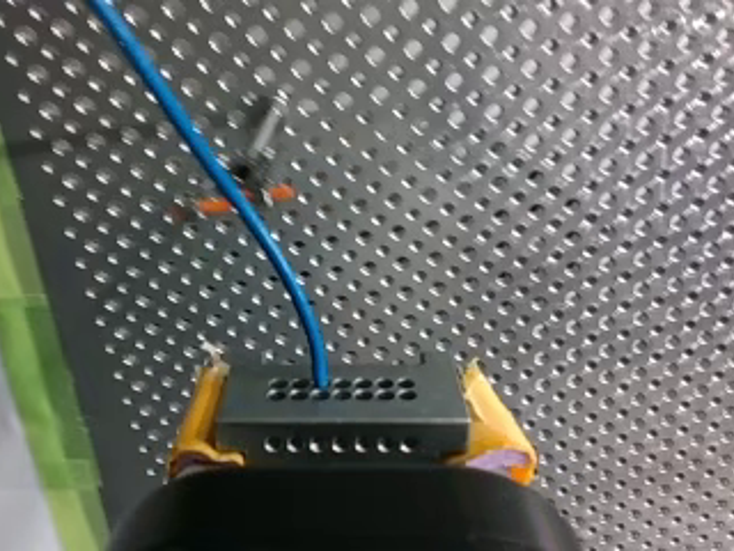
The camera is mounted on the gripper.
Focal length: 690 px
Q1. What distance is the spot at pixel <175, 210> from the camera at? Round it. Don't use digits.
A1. forty centimetres

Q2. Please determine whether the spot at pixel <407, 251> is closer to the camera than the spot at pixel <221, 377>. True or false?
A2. false

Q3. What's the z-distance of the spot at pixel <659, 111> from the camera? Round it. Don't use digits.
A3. thirty-nine centimetres

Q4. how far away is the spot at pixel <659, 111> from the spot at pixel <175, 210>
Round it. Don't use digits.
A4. twenty-seven centimetres

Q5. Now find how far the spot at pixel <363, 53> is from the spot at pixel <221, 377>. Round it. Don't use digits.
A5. twenty-eight centimetres

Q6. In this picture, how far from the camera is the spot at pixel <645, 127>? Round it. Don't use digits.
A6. thirty-nine centimetres

